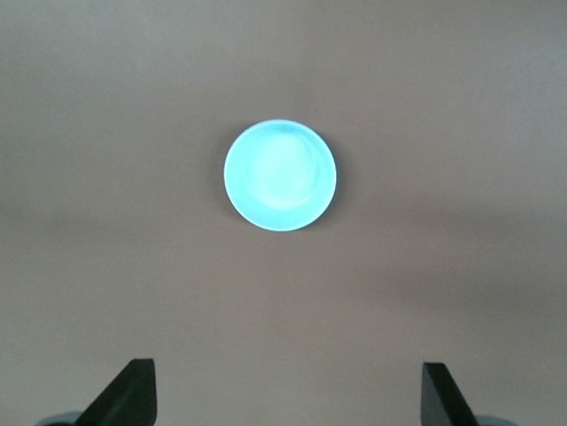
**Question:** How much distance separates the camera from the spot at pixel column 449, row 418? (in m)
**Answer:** 0.112

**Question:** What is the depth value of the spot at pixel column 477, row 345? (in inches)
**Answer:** 22.0

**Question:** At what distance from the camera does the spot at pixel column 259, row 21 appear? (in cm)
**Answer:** 48.7

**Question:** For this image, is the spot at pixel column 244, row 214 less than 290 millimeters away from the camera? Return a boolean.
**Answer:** False

